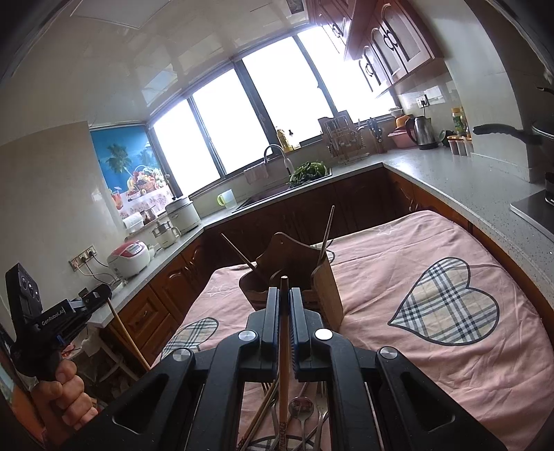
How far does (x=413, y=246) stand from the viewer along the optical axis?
0.444 meters

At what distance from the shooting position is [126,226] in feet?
4.906

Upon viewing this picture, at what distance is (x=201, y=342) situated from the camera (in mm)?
448

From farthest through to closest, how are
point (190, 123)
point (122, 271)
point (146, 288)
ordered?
point (190, 123), point (122, 271), point (146, 288)

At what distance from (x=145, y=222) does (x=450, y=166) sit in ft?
7.492

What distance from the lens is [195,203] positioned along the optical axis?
2262 mm

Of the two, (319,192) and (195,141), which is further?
(195,141)

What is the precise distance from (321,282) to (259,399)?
0.216 metres

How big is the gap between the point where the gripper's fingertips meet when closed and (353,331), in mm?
265

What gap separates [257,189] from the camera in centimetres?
200.5

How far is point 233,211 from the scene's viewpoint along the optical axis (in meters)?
1.668

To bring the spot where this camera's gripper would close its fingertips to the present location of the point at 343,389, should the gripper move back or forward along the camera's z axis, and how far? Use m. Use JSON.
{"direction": "back", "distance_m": 0.079}

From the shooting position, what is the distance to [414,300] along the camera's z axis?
0.315 meters

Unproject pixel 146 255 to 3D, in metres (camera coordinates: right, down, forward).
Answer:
(-0.936, 0.118, 1.265)

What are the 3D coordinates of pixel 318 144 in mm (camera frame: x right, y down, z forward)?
(322, -820, 1724)

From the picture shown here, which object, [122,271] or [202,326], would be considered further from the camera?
[122,271]

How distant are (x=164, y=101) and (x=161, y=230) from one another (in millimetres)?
1644

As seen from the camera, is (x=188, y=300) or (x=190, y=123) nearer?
(x=188, y=300)

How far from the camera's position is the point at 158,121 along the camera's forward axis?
206.1cm

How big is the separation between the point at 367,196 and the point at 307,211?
421mm

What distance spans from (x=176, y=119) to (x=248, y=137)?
0.993 m

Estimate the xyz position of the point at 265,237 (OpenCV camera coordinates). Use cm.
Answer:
(-12.3, -0.2, 160.0)

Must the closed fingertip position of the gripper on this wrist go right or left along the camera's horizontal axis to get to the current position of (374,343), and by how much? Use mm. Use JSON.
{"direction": "right", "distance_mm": 146}

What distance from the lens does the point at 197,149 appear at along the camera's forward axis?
7.128 ft

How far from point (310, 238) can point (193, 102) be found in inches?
78.16

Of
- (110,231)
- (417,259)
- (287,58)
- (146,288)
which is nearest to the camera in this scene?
(417,259)

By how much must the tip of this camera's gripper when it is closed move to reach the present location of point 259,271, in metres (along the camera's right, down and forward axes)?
(-0.042, 0.026, 0.268)
